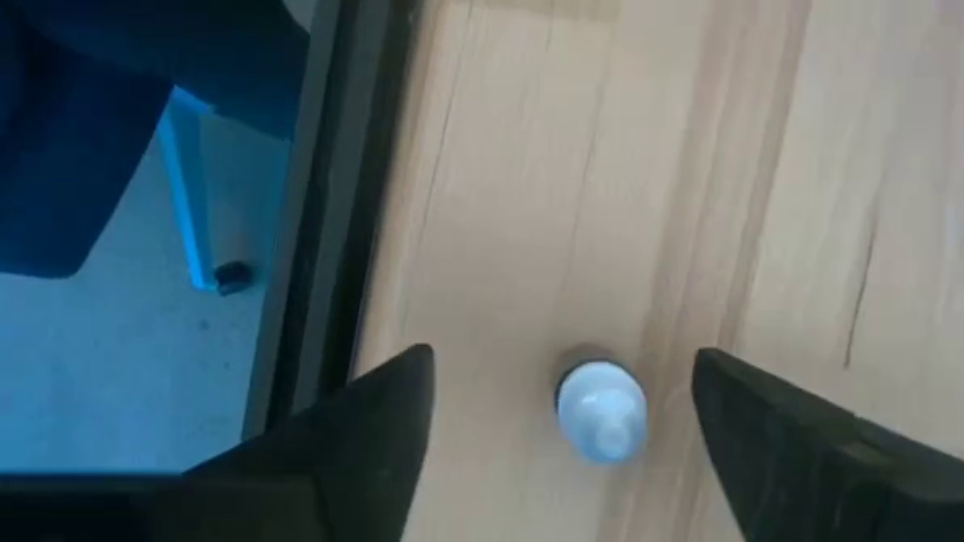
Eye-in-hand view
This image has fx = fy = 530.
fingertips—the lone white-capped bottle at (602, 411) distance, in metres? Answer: 0.009 m
